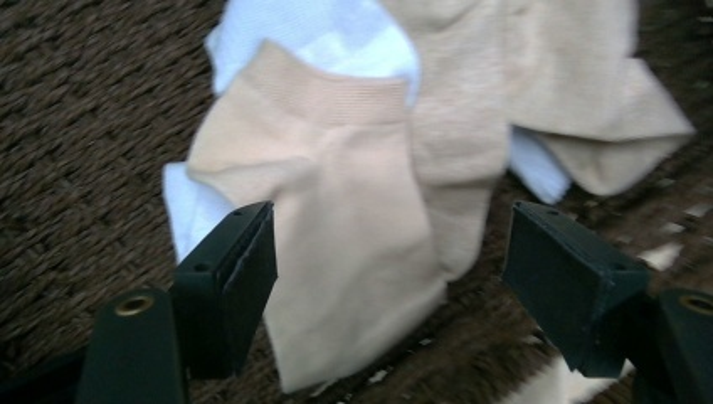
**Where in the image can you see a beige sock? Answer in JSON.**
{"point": [353, 253]}

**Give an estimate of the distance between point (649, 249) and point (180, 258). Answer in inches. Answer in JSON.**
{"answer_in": 7.5}

